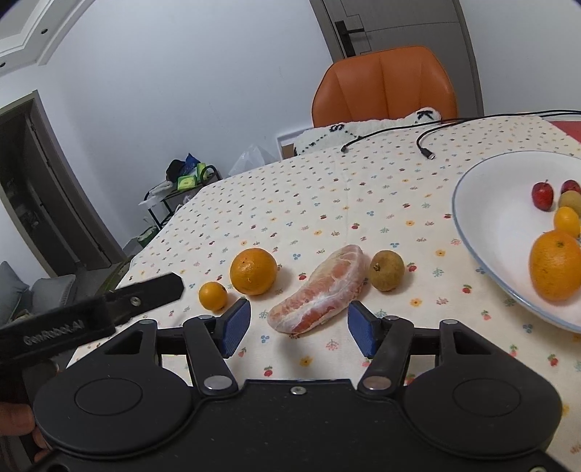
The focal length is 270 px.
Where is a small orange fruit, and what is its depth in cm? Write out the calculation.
Position in the image: (253, 269)
Endpoints: (230, 271), (277, 271)
Size in pixels = 277 - 230 = 47 px
Actual size ~ 3.9 cm
Depth = focal length * actual size / size in pixels = 270 * 3.9 / 47 = 22.4 cm
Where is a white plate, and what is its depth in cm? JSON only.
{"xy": [499, 223], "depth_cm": 17.3}
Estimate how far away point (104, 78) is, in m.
1.450
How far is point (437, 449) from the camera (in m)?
0.034
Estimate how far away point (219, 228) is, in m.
0.356
